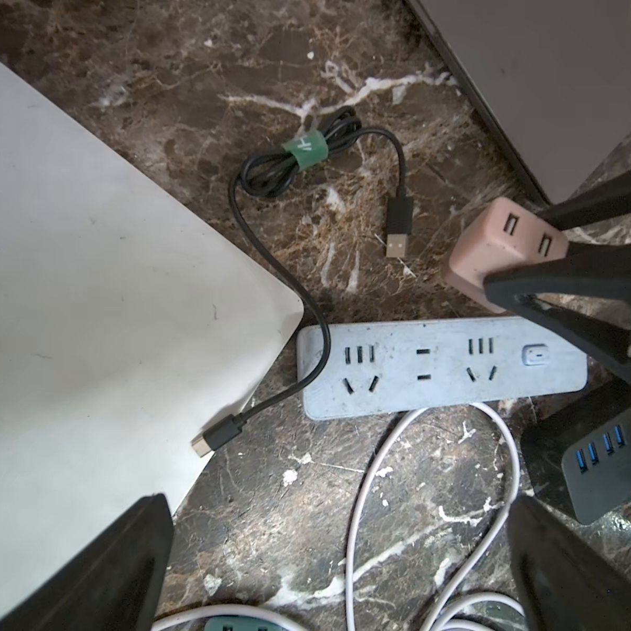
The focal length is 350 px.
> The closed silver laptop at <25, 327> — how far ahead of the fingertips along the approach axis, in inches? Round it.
3 in or so.
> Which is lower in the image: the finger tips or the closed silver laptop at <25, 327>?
The finger tips are lower in the image.
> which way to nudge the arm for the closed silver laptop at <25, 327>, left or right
Pretty sure it's left.
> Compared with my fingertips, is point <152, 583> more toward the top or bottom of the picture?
Point <152, 583> is closer to the bottom edge than the fingertips.
